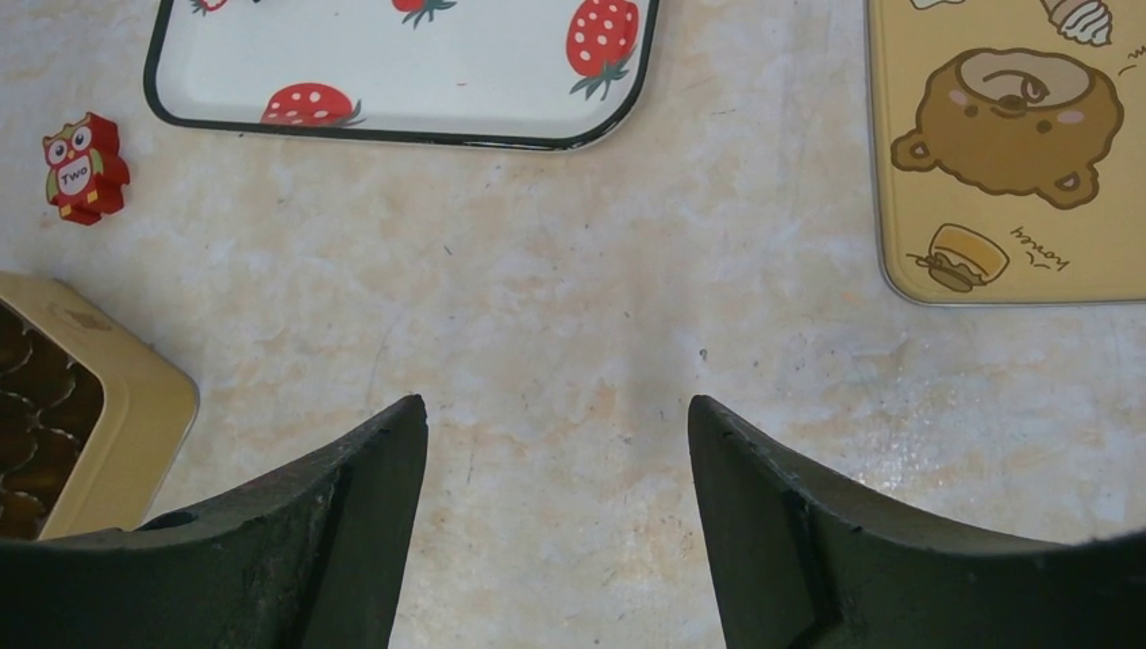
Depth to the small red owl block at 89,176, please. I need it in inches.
15.8 inches
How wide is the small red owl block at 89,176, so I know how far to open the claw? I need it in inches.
2.2 inches
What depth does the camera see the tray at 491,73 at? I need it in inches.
13.6 inches
